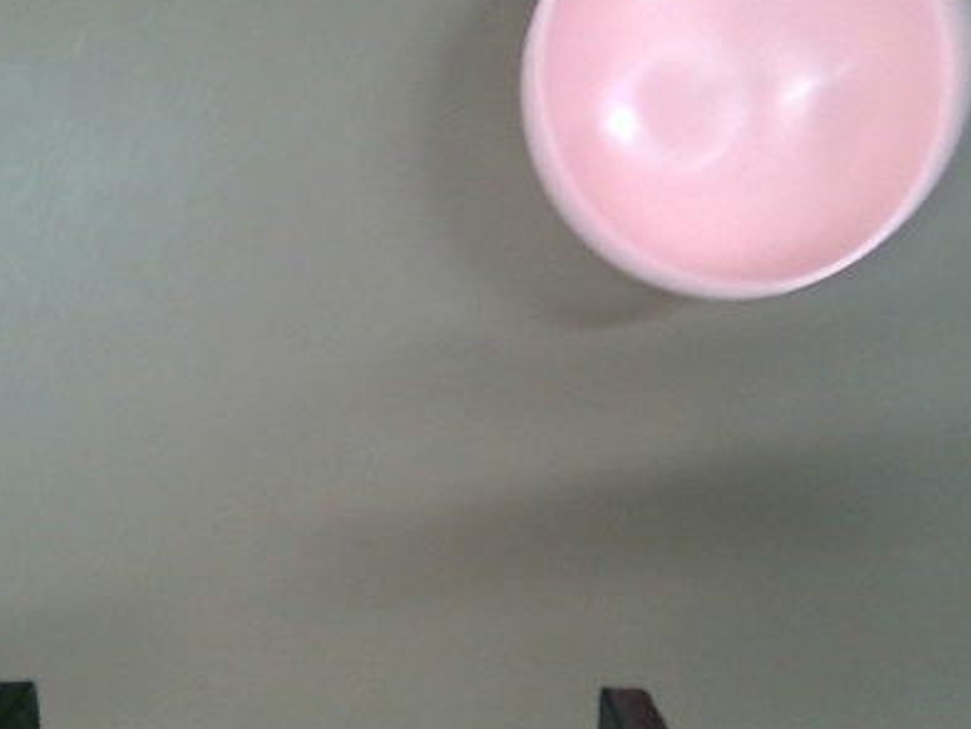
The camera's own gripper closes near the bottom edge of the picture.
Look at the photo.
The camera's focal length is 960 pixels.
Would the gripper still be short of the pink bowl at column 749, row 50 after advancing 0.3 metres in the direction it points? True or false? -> False
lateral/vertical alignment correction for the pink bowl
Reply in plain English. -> Aiming the tool tip at the pink bowl without moving forward requires 0.140 metres right and 0.149 metres up.
